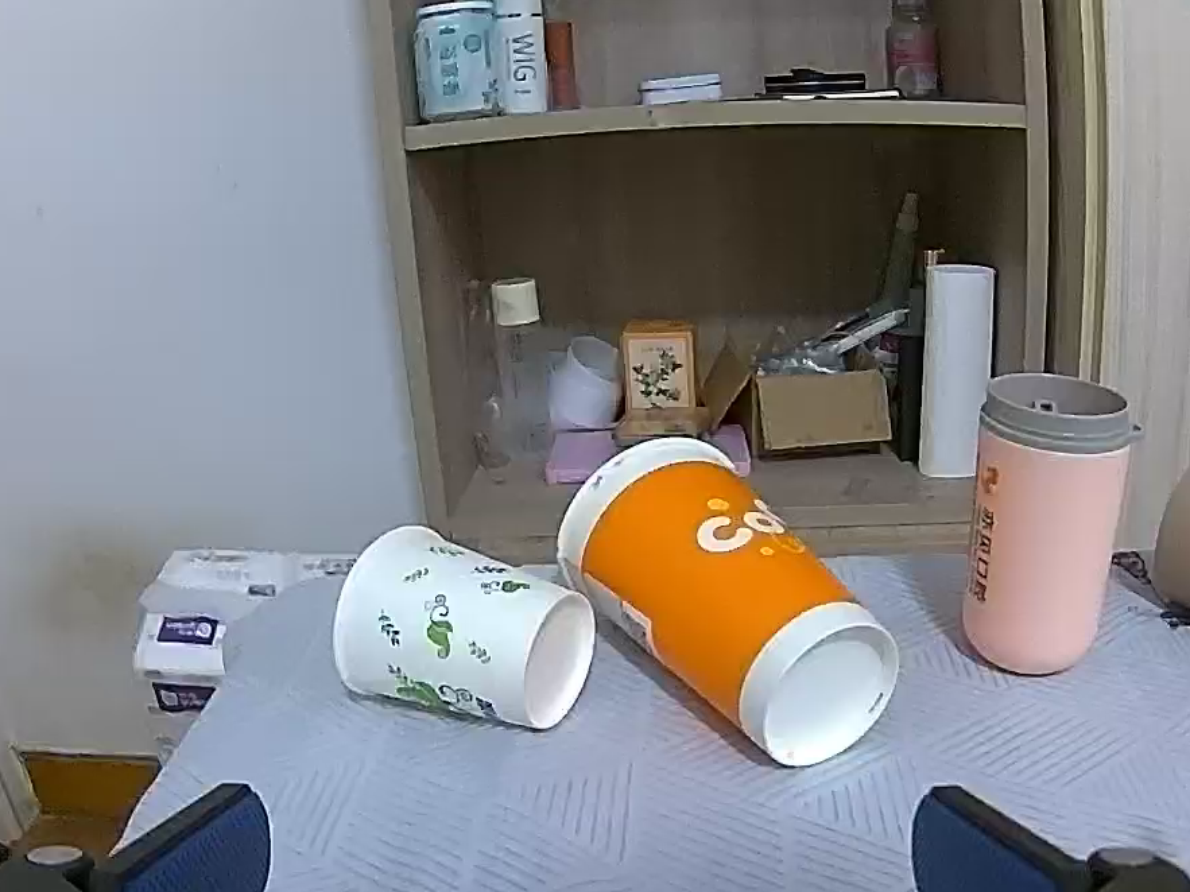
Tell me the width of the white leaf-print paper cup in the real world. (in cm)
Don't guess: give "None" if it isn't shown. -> 6.6
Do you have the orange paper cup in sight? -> Yes.
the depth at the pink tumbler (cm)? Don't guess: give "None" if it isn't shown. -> 39.4
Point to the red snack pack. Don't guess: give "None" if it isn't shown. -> None
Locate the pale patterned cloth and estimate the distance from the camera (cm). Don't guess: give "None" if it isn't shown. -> 704,888, 32.7 cm
